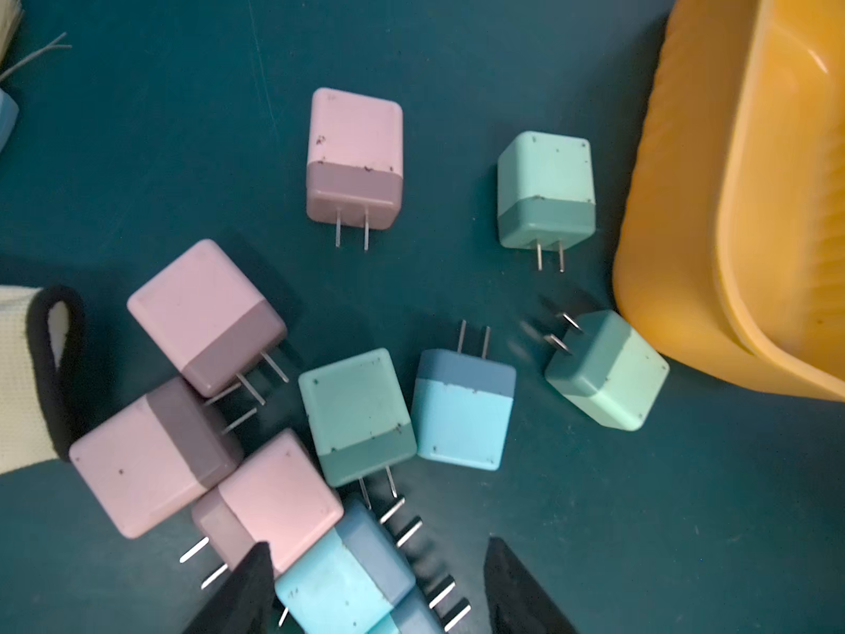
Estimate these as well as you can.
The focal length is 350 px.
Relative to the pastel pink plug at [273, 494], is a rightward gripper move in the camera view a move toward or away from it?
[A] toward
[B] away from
[B] away from
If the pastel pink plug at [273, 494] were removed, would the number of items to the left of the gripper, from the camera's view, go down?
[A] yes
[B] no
[A] yes
